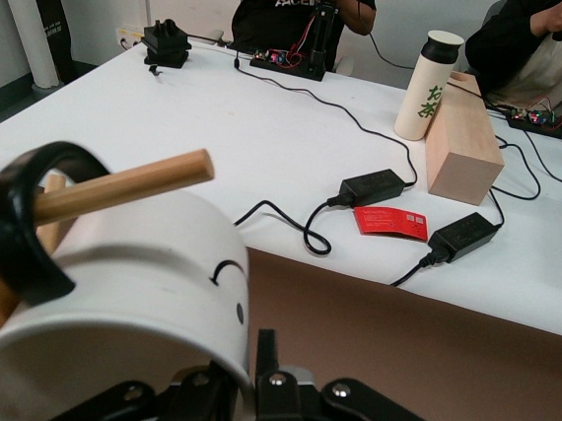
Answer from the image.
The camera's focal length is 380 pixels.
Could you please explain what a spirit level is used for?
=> A spirit level is used to check whether a surface is perfectly horizontal or vertical.
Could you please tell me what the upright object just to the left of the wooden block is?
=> It is a cream-coloured bottle with a black lid and green characters on it.
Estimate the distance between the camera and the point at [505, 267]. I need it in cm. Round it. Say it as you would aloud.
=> fifty-eight centimetres
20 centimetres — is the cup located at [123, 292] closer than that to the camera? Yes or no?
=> yes
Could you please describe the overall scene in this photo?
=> A white table holds black cables with power adapters, a red card, a wooden block and some electronic equipment. A white mug with a simple face drawn on it is close to the camera on the left, with black gripper parts at the bottom. Two people in dark tops are partly visible on the far side of the table.
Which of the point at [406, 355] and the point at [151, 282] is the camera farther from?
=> the point at [406, 355]
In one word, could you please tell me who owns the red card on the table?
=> Unknown.
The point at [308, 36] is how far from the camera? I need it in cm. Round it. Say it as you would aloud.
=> ninety-nine centimetres
